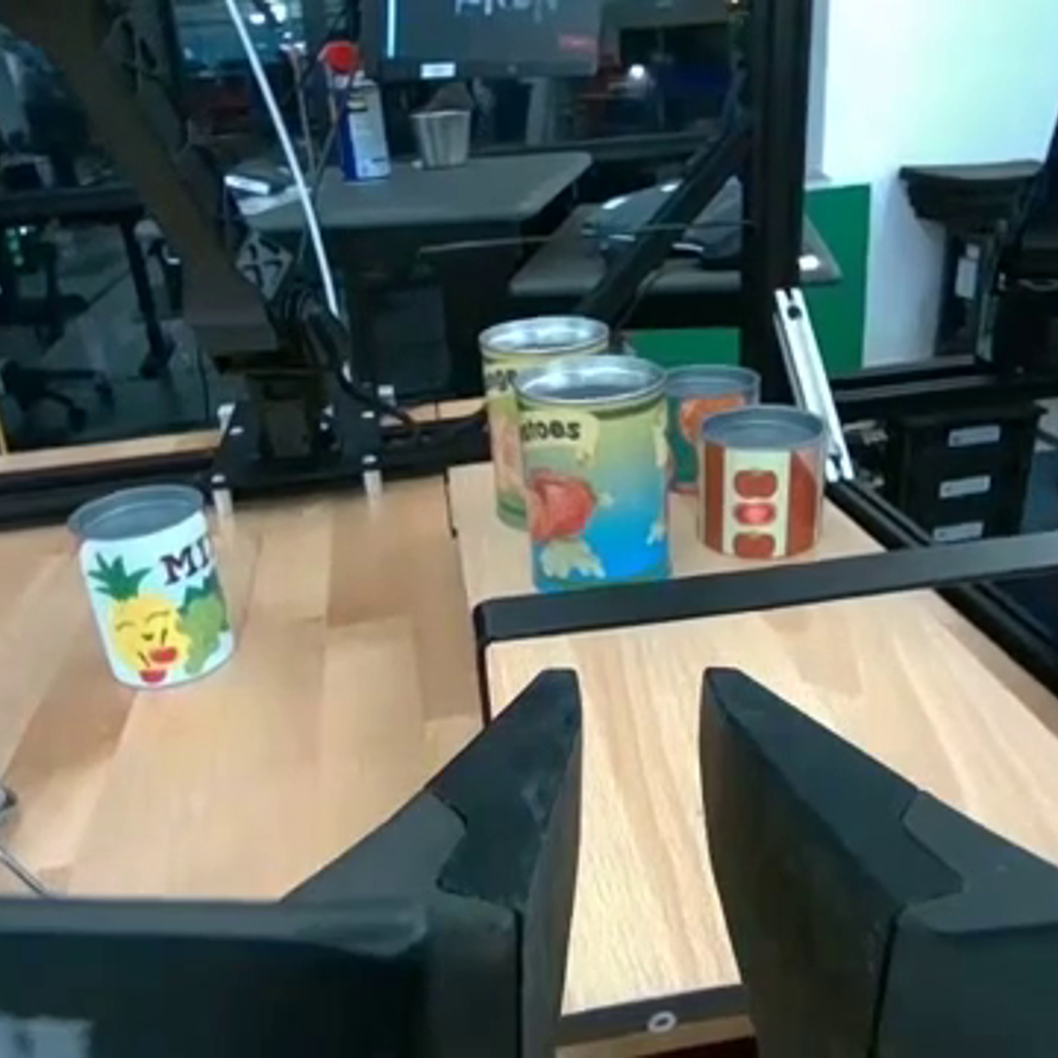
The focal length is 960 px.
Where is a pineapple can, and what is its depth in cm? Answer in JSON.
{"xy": [148, 553], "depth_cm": 45.2}
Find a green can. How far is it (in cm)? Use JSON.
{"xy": [592, 398], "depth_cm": 40.1}
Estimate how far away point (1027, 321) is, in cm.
76.3
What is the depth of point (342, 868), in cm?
6.3
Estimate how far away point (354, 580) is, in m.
0.574
